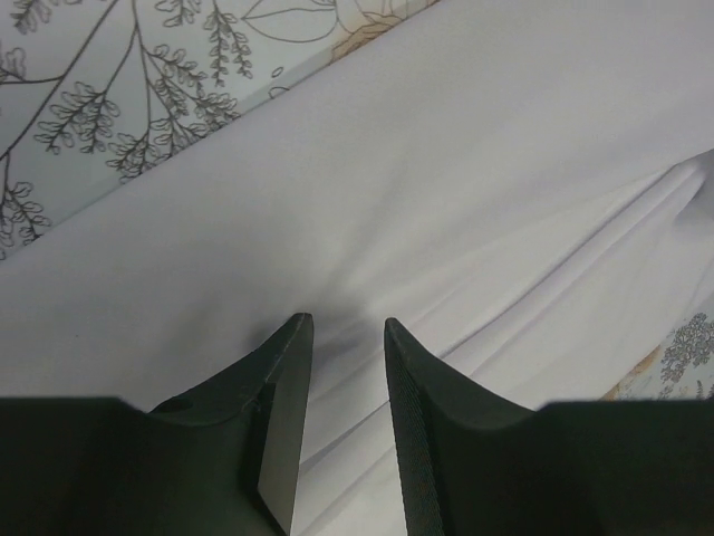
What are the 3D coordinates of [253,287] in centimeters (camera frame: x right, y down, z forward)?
(-2.9, 0.5, 13.5)

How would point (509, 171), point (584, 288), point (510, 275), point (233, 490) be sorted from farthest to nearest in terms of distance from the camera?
point (584, 288), point (510, 275), point (509, 171), point (233, 490)

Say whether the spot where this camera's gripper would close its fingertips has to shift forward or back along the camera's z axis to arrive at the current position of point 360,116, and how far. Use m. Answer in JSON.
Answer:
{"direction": "back", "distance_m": 0.018}

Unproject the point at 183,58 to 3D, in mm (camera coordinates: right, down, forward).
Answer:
(-41, -53, 107)

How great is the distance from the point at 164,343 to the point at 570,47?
170mm

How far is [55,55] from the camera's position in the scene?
96mm

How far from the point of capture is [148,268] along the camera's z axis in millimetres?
119

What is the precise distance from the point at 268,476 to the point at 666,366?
12.79 inches

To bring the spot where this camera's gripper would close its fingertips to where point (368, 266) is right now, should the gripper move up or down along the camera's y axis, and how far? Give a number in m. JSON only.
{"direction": "up", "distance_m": 0.020}

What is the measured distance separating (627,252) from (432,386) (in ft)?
0.607

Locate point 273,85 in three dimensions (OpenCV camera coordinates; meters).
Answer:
(-0.020, -0.051, 0.119)

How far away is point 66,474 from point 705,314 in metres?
0.369

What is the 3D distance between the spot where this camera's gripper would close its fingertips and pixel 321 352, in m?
0.015

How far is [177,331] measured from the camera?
12.8 centimetres

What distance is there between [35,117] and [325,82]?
7.2 centimetres

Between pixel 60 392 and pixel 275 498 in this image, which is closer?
pixel 275 498

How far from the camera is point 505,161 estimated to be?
0.163 m

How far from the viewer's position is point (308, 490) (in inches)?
6.96

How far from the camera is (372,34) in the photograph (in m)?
0.124

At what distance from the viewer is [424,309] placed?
0.564ft

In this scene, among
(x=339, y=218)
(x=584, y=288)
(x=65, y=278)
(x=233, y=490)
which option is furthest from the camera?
(x=584, y=288)

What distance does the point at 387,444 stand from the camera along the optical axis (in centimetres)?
18.9

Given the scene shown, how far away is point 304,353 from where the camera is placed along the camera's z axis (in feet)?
0.407

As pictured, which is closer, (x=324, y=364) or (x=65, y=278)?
(x=65, y=278)

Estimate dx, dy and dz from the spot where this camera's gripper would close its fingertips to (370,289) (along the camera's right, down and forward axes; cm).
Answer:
(0.9, -1.2, 0.6)

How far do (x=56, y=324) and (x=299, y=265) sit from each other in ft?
0.223

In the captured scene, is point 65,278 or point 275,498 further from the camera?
point 65,278
